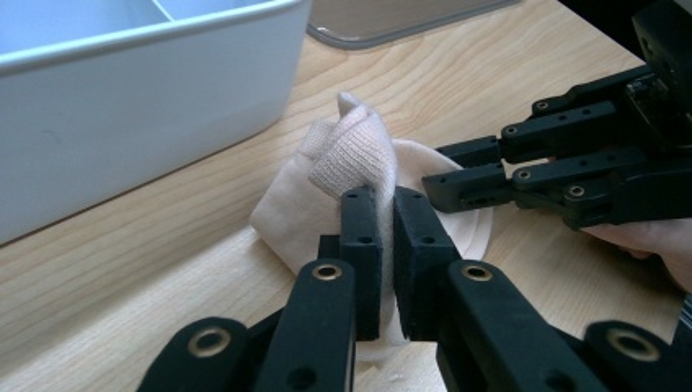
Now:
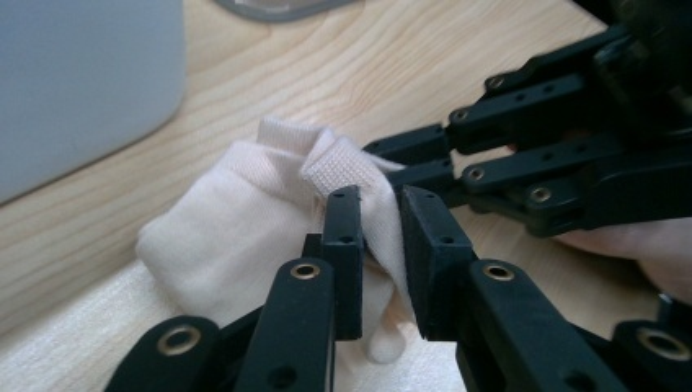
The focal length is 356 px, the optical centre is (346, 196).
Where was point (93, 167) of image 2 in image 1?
[222, 153]
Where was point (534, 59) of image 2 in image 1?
[575, 87]
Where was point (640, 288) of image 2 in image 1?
[664, 294]
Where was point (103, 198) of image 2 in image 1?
[230, 176]
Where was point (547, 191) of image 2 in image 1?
[582, 189]
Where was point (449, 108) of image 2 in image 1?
[498, 125]
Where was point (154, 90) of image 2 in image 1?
[274, 98]
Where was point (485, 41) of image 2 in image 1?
[528, 71]
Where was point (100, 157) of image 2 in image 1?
[226, 146]
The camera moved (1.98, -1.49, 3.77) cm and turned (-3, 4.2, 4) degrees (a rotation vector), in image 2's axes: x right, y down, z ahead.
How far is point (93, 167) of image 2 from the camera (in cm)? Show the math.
In image 1: (222, 153)
Lens distortion: small
Corrected for the turn = (222, 153) rotated by (3, -4.2, -4) degrees = (187, 142)
Parallax in x = 187 − 93 = 94 px
Pixels from centre = 187 − 346 = -159 px
Depth = (focal length × move right − pixels from centre × move ahead) ÷ parallax = (356 × 1.98 − (-159) × 3.77) ÷ 94 = (704.88 − (-599.43)) ÷ 94 = 1304.31 ÷ 94 = 13.9 cm
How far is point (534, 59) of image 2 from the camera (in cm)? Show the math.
In image 1: (575, 87)
Lens distortion: small
Corrected for the turn = (575, 87) rotated by (3, -4.2, -4) degrees = (535, 57)
Parallax in y = 57 − 59 = -2 px, too small to triangulate
Estimated depth ≈ 14.2 cm
